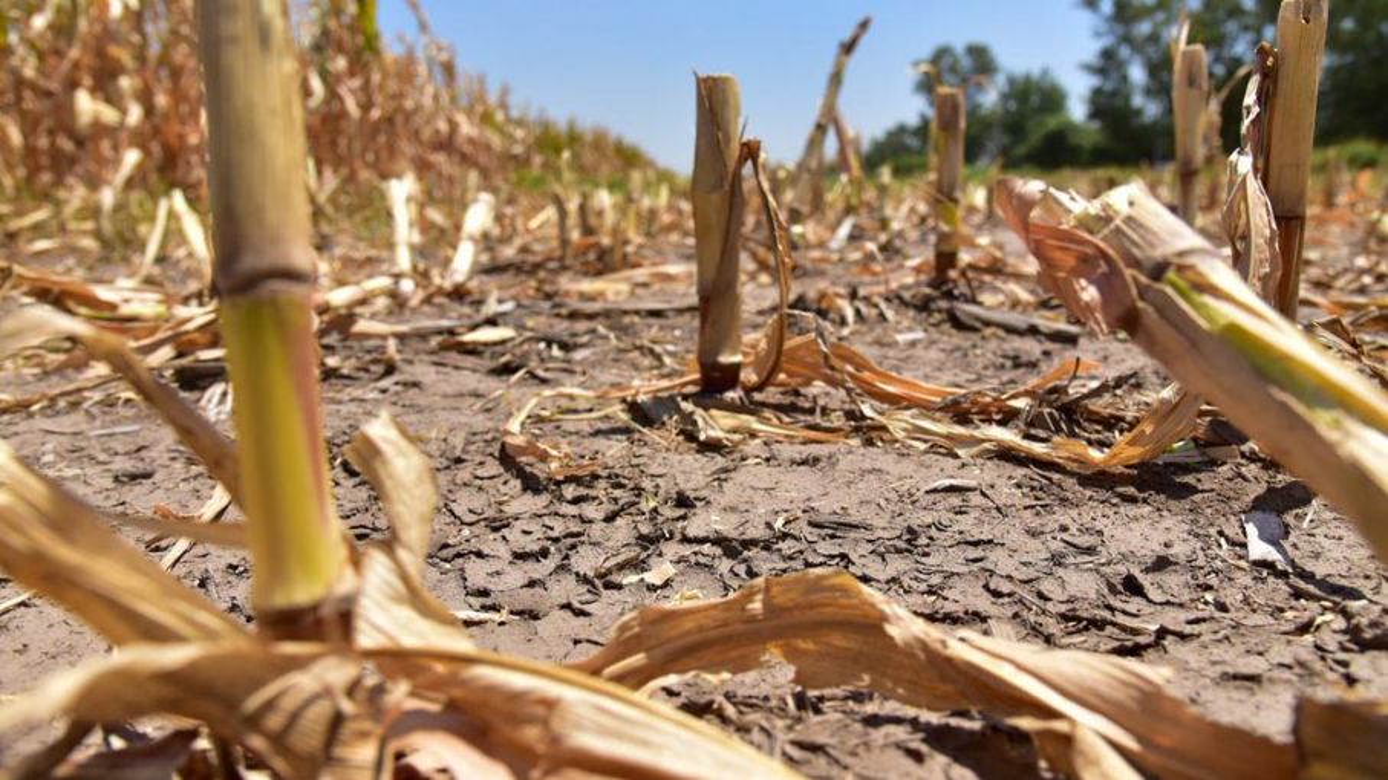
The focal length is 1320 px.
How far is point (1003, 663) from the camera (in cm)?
43.9
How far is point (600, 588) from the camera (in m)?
0.600
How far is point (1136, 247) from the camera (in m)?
0.425
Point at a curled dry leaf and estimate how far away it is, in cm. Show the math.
Location: (398, 482)
Edge pixels: (374, 418), (423, 568)
Apparent size = √((423 − 374)² + (568 − 418)²) = 158 px
Physical size ≈ 5.0 cm
Distance from the camera = focal length × physical size / apparent size = 1320 × 5.0 / 158 = 41.8 cm
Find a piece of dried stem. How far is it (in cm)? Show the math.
Location: (718, 231)
Edge pixels: (718, 75), (718, 390)
Apparent size = 390 − 75 = 315 px
Physical size ≈ 19.2 cm
Distance from the camera = focal length × physical size / apparent size = 1320 × 19.2 / 315 = 80.5 cm
